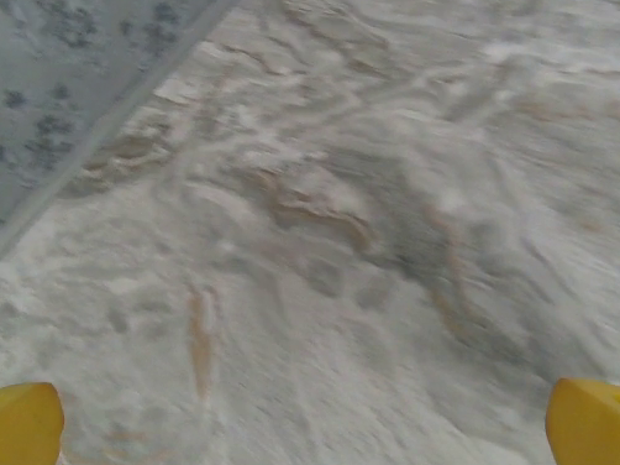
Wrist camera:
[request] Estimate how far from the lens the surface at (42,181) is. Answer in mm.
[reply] 316 mm
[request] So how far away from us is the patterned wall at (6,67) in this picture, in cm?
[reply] 25.8 cm
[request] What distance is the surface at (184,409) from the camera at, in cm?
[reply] 20.8 cm
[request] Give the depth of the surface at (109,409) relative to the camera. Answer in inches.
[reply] 8.2 in
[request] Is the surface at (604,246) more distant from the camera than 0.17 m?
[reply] yes
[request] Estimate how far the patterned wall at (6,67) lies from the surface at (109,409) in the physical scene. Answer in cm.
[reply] 19.2 cm
